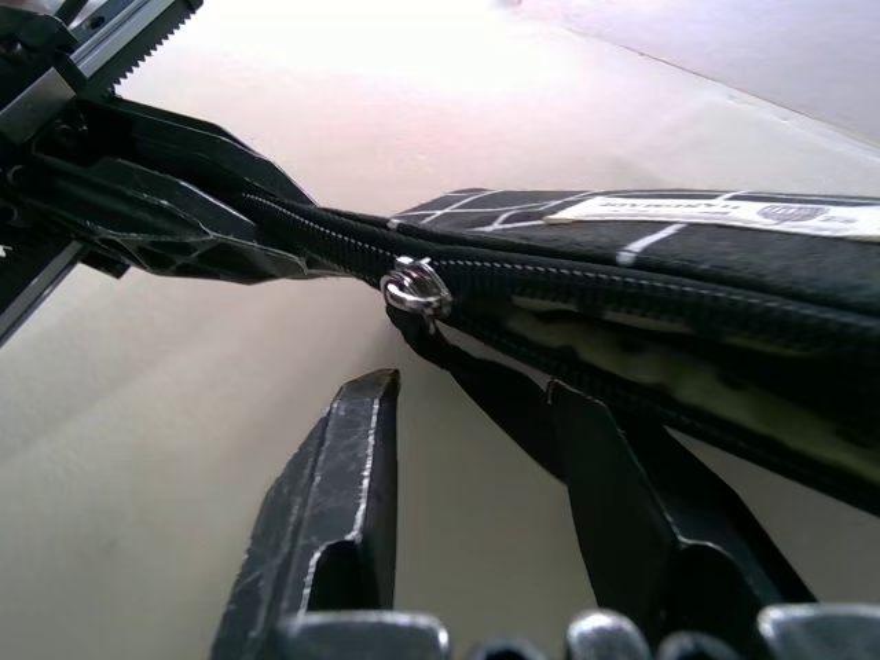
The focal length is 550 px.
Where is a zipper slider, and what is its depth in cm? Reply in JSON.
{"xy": [414, 288], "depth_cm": 8.5}
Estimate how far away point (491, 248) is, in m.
0.083
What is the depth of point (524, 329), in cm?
8.1
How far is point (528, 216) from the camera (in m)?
0.098
